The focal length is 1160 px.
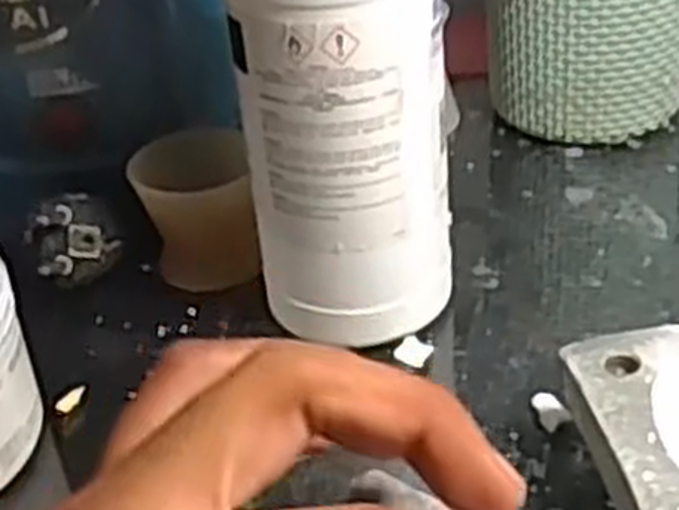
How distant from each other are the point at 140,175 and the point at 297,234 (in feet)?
0.288

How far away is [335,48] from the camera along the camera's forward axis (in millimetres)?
344

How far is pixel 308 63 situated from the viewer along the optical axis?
0.347 metres

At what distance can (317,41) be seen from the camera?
0.343 metres

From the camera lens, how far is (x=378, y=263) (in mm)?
386

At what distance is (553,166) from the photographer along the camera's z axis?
50.8cm

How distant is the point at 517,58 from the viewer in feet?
1.658

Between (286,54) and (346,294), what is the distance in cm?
8.5

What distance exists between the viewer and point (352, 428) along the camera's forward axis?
0.213 meters

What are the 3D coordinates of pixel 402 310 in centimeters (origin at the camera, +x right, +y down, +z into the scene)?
(2.2, 1.9, 39.8)

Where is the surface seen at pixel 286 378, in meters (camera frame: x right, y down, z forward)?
(-0.010, 0.022, 0.211)

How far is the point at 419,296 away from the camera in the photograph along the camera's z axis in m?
0.404

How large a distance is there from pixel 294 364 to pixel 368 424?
18 mm

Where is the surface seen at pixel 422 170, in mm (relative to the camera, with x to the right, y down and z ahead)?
(27, -27, 380)

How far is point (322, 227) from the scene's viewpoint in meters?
0.379
